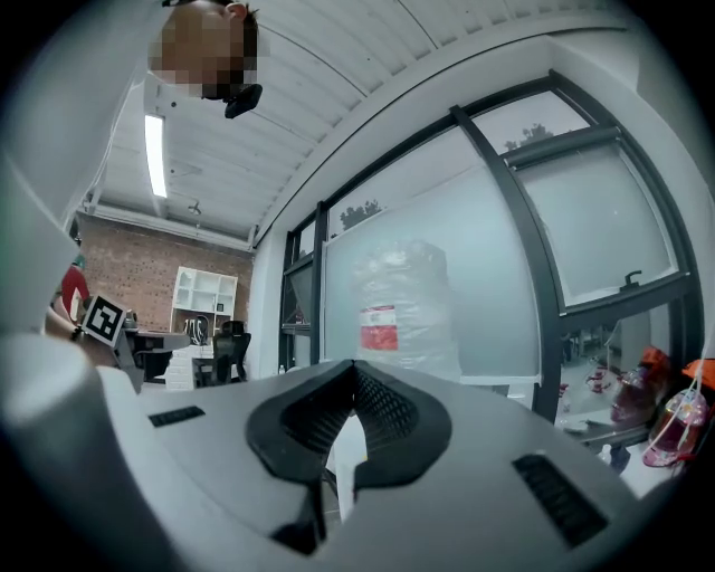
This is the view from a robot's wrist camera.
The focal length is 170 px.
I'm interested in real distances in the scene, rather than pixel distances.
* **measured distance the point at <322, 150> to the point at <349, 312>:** 1.6 meters
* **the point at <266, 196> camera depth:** 2.1 meters
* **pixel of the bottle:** <401, 308>
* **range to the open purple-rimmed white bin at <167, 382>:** open purple-rimmed white bin not visible
